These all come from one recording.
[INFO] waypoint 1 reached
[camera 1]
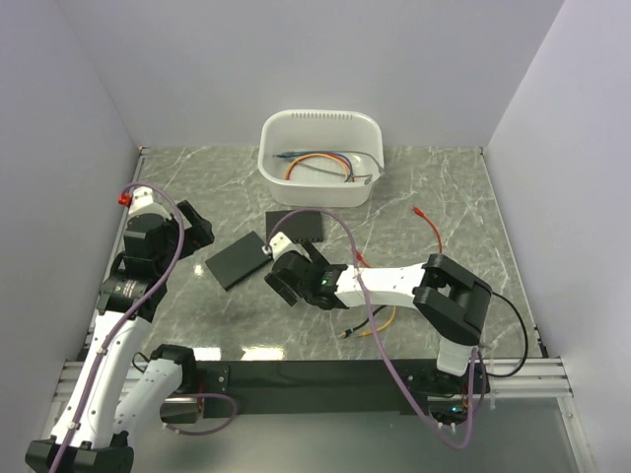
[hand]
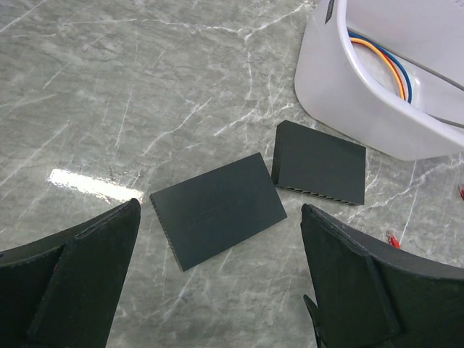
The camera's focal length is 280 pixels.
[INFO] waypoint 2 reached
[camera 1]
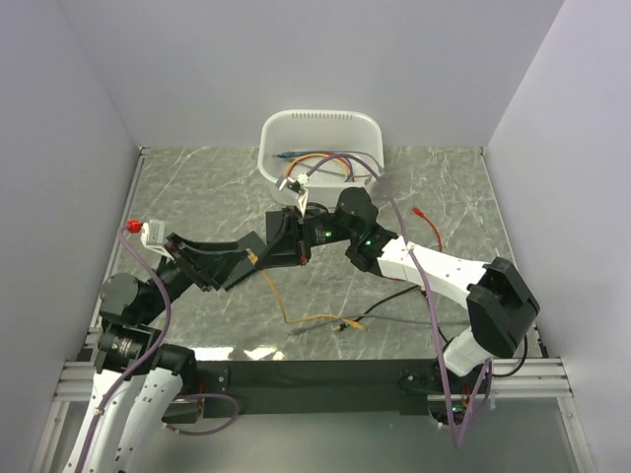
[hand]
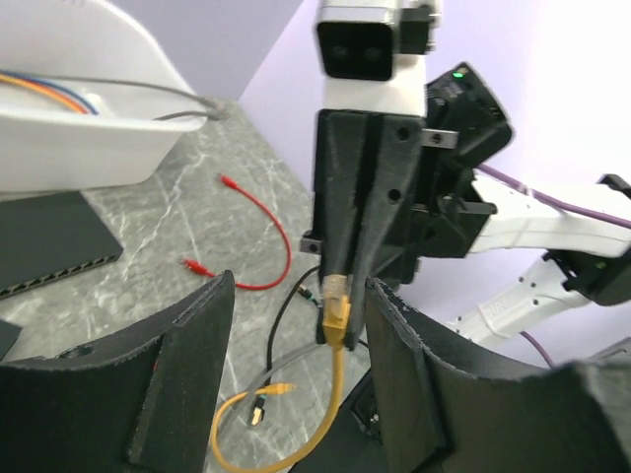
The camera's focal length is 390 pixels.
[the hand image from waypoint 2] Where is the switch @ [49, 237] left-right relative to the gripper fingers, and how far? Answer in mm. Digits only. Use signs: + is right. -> -287
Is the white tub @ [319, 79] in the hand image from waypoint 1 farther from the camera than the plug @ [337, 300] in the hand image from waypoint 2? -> Yes.
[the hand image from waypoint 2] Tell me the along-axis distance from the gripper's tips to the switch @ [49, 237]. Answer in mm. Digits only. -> 183
